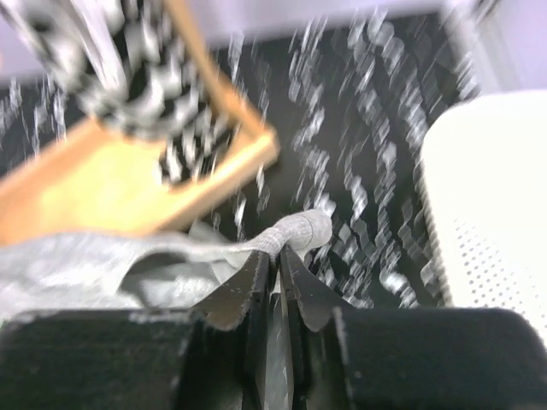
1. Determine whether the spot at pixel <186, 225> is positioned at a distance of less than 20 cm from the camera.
no
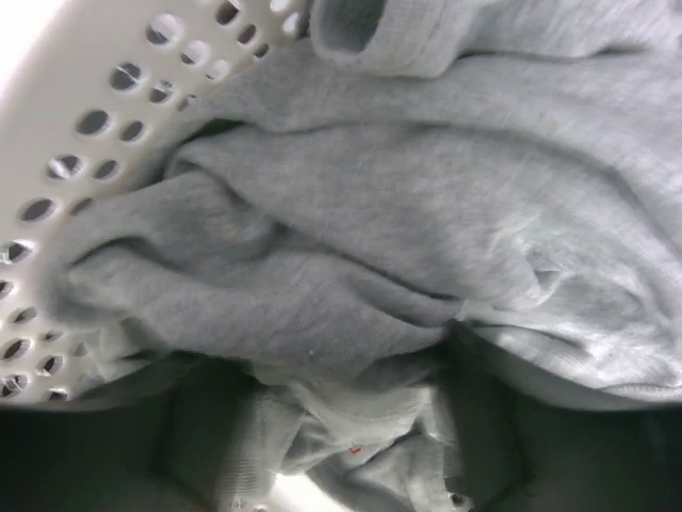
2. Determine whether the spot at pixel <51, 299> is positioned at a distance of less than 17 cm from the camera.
yes
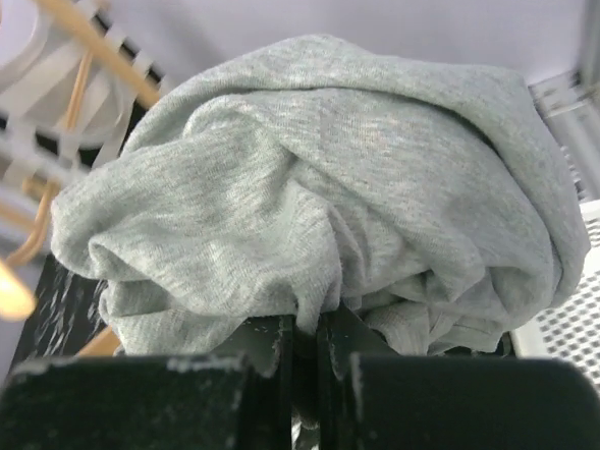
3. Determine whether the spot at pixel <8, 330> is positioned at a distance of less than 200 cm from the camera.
yes
